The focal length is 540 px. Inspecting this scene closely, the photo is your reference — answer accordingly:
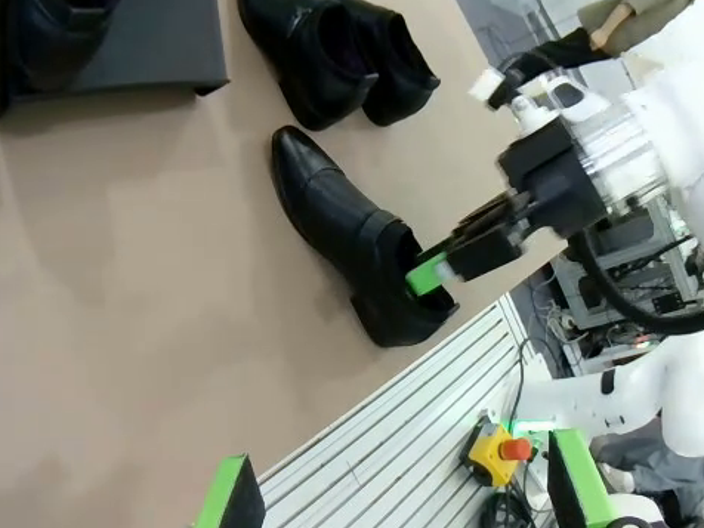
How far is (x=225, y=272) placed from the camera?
1.643ft

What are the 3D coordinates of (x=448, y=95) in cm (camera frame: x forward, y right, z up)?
(86.1, 15.8, 28.4)

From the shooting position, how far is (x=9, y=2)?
1.094 ft

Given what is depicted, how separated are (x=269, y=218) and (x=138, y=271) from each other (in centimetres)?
15.8

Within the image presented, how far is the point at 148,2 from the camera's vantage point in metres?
0.426

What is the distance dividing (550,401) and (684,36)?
132.28 inches

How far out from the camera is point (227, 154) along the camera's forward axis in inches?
21.28

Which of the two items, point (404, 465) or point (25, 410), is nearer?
point (25, 410)

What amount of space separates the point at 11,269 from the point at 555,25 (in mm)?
4667

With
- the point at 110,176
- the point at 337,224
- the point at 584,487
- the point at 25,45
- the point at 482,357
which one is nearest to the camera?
the point at 584,487

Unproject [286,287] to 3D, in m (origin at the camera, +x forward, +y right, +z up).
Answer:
(0.542, -0.067, -0.023)

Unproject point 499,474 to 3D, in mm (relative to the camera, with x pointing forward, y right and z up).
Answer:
(788, 232, -333)

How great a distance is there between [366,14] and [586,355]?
2.568 metres

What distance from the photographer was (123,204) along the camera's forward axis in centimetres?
45.1

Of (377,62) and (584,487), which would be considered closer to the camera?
(584,487)

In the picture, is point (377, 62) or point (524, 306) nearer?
point (377, 62)

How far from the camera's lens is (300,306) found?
54.6 cm

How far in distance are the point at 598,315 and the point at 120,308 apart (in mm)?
2531

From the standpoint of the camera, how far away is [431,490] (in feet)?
2.505

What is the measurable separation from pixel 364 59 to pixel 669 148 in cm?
37.5

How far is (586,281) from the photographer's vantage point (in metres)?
2.592

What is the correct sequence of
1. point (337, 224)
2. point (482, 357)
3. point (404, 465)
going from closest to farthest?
point (337, 224) < point (404, 465) < point (482, 357)

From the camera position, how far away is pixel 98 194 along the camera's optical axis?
438 mm
